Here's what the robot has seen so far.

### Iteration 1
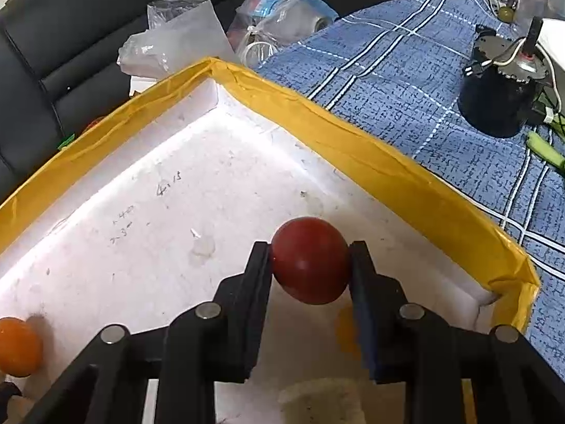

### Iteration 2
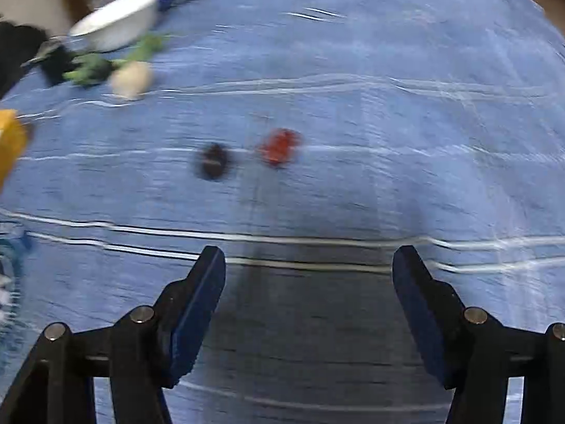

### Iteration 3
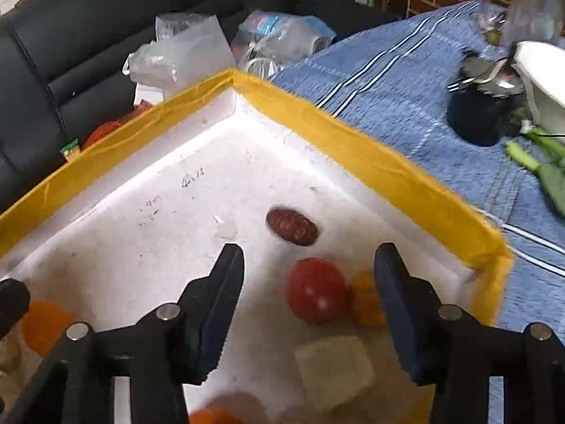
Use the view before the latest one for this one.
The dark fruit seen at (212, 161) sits 18.5 cm from the camera.
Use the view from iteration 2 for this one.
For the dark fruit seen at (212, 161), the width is 2.4 cm.
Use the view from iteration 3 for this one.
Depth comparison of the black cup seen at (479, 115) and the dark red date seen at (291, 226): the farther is the black cup.
